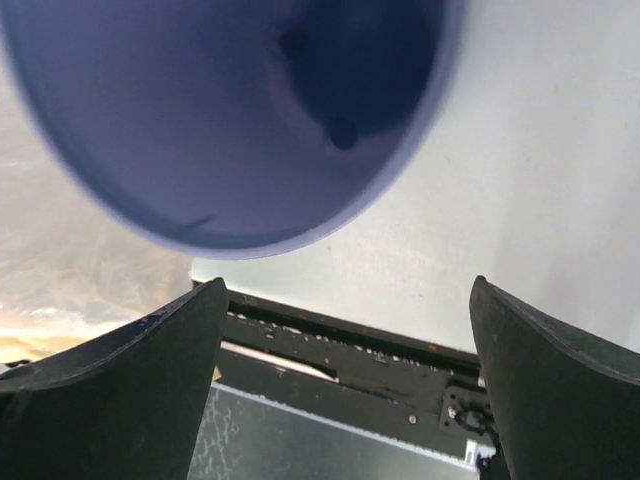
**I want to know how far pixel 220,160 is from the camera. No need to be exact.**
~31cm

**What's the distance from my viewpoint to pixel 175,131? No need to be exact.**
~30cm

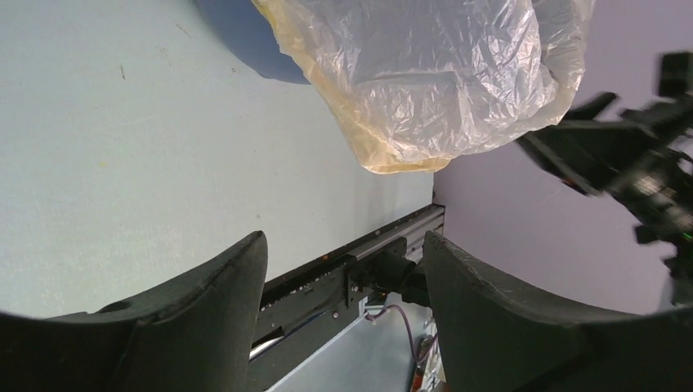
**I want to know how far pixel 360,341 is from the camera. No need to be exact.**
~66cm

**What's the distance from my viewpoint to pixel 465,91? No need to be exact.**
~18cm

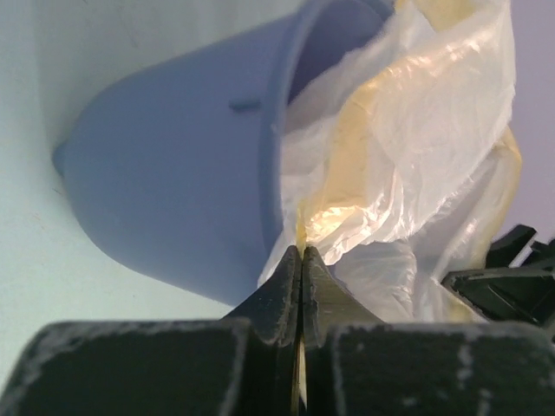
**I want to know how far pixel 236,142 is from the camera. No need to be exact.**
~18cm

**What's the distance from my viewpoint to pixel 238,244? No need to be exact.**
~19cm

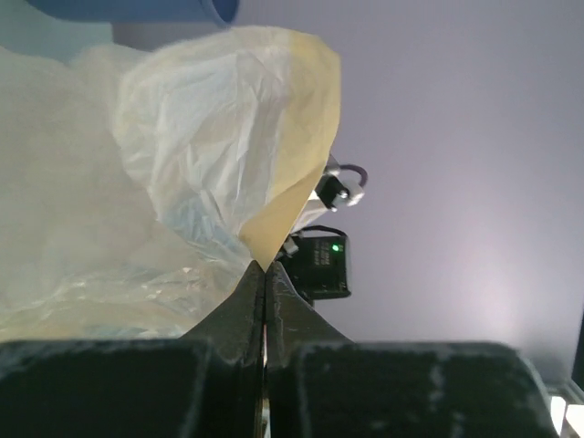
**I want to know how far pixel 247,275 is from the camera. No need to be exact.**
~12cm

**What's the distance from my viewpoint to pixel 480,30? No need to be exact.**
~72cm

